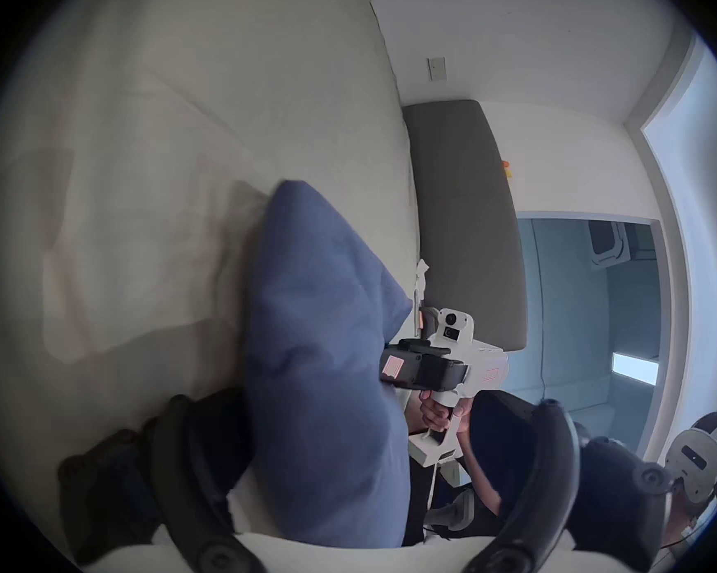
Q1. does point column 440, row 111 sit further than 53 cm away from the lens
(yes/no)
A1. yes

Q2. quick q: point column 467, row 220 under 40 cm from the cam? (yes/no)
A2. no

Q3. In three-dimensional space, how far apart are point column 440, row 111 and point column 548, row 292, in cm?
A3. Around 264 cm, point to point.

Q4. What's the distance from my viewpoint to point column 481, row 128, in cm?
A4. About 100 cm from the camera.

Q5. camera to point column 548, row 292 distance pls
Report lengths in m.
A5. 2.40 m, roughly.

